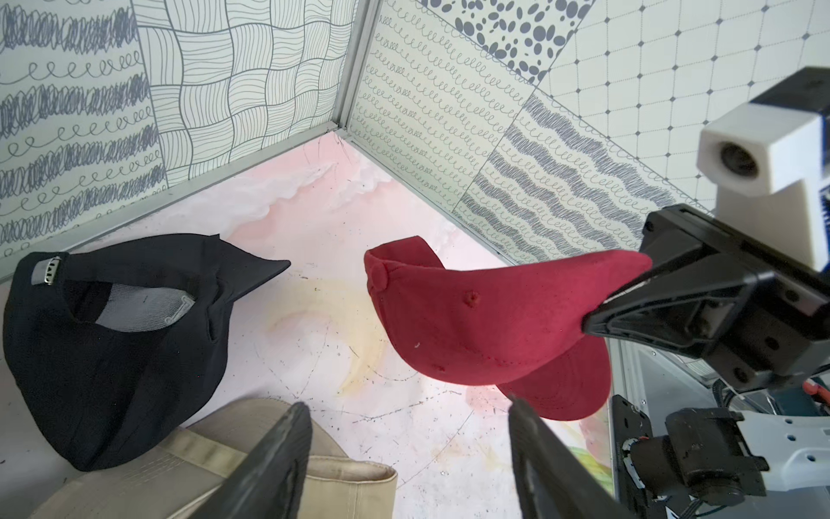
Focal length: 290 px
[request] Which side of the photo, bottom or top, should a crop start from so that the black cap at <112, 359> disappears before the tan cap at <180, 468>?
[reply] top
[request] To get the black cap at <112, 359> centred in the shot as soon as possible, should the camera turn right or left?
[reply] left
